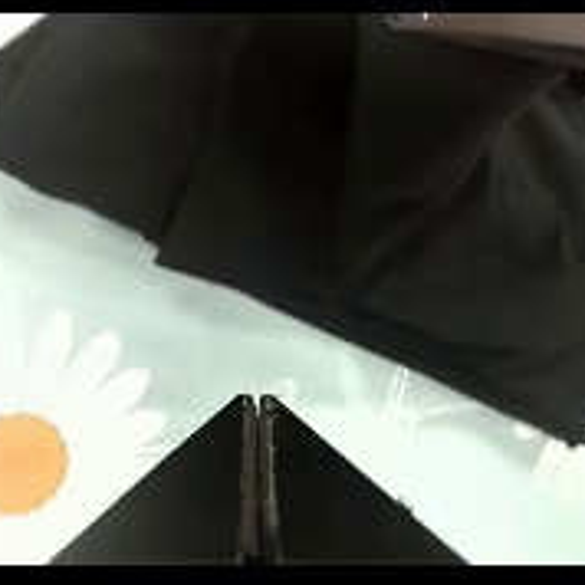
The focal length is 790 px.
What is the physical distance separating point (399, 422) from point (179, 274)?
0.133 metres

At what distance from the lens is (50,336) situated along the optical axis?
30.8 cm

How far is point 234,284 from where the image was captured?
34.0cm

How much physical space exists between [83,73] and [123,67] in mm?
17

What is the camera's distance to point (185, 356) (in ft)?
1.098

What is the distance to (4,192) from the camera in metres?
0.304

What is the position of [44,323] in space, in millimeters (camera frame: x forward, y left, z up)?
(307, 97, -12)

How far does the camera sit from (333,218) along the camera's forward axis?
0.364 metres

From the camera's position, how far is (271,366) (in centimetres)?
35.4

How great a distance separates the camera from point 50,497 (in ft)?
0.995

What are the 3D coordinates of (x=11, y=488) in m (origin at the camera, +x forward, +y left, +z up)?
(0.296, 0.107, -0.074)

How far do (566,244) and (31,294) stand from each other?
267 mm

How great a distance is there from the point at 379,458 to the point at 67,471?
0.149m

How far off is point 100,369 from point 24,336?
3.3 centimetres

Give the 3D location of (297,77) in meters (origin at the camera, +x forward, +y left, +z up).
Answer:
(0.359, -0.002, 0.098)

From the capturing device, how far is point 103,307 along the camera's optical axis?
1.046ft

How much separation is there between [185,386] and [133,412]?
0.025 metres

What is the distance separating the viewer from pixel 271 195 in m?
0.349
